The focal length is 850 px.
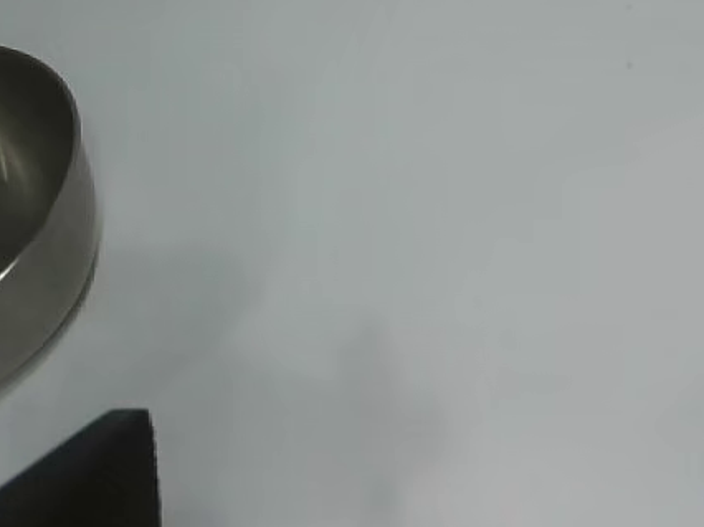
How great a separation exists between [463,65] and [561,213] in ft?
0.439

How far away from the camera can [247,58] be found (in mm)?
557

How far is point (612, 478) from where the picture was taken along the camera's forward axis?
340 millimetres

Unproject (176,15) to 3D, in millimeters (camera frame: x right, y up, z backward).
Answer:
(-121, 172, -600)

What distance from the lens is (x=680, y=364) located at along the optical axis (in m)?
0.365

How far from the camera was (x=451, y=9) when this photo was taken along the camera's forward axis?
21.63 inches

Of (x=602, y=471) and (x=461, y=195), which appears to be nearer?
(x=602, y=471)

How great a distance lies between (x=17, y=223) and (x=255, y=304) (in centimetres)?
15.5

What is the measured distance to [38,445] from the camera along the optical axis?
40.5 centimetres

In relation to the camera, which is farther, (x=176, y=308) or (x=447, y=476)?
(x=176, y=308)

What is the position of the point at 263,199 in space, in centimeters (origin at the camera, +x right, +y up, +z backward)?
(-4.9, 3.6, -47.6)

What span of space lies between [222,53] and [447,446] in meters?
0.321

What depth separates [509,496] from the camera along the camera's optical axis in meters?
0.344

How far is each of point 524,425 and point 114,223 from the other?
0.258m

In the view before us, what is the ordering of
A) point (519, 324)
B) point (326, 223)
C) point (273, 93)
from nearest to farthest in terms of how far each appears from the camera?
point (519, 324)
point (326, 223)
point (273, 93)

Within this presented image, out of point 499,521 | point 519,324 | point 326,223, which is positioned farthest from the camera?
point 326,223

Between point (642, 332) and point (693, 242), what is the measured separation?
0.195ft

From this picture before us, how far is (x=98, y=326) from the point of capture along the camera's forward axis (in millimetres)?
443

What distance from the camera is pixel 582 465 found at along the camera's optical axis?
34.6cm

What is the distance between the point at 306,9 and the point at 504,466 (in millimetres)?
356

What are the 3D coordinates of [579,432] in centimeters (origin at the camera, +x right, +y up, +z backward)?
(9.6, -7.2, -35.5)

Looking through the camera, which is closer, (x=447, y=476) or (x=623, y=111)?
(x=447, y=476)

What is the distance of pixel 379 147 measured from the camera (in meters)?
0.483
